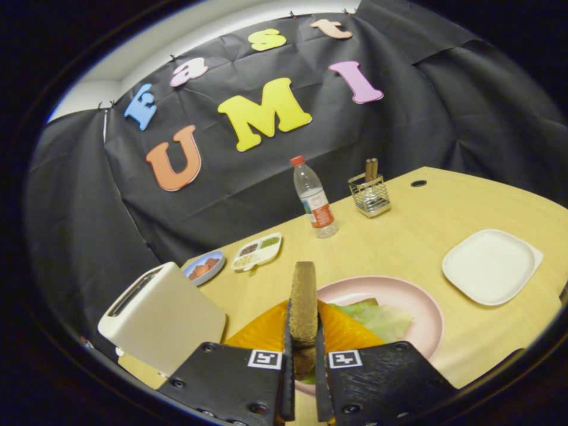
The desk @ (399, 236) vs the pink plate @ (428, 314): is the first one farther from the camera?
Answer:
yes
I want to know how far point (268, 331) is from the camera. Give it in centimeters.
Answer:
approx. 9.0 centimeters
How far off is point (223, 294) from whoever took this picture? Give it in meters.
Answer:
approx. 0.393 meters
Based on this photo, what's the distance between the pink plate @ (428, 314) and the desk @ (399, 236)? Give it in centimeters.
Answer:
approx. 22.4 centimeters
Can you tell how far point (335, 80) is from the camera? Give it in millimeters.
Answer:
approx. 644 millimeters
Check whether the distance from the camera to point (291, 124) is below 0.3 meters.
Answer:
no
